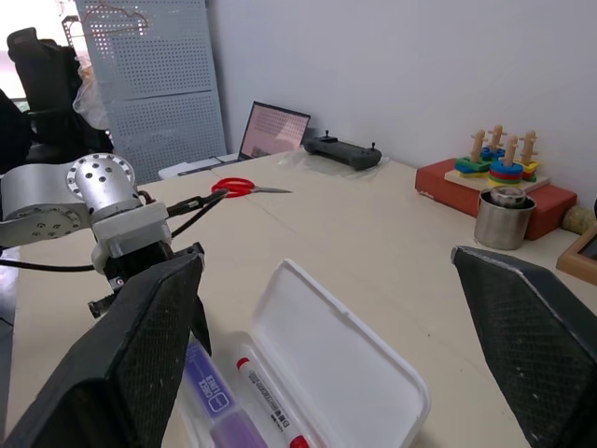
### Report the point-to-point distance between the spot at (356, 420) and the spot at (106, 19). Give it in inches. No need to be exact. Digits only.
62

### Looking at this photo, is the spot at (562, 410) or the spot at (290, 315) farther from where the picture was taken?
spot at (290, 315)

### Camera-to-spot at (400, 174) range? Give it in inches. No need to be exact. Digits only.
32

